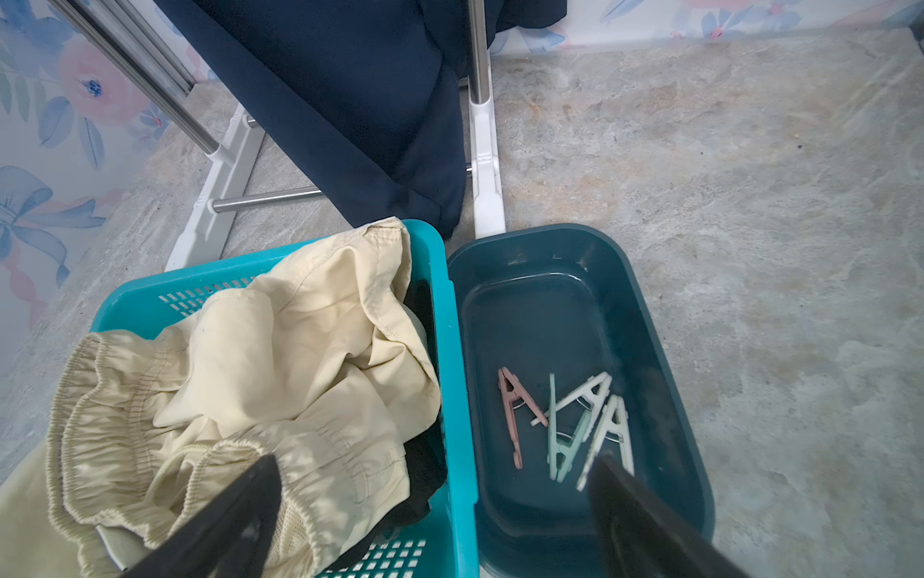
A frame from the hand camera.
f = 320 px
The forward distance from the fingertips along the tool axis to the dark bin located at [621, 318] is 7.2 inches.
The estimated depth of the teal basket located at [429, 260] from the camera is 10.8 inches.
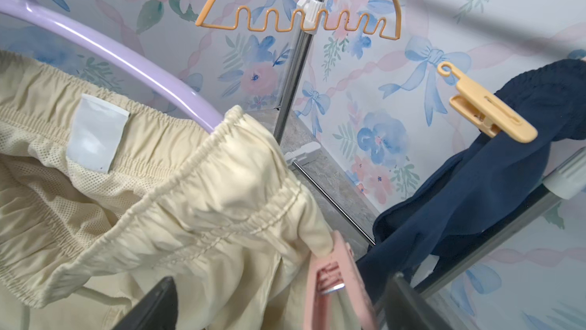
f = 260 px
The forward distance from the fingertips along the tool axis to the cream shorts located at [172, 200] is 1.2 inches.
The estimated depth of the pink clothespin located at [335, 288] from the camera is 4.2 inches.
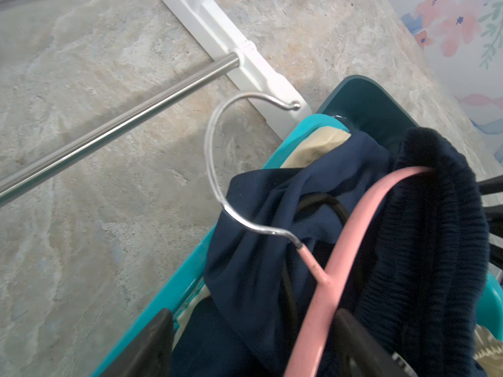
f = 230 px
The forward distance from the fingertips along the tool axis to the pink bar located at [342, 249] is 0.8 inches.
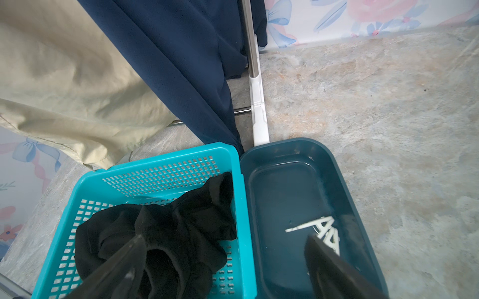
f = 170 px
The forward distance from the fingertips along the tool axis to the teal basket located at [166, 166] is 8.6 inches.
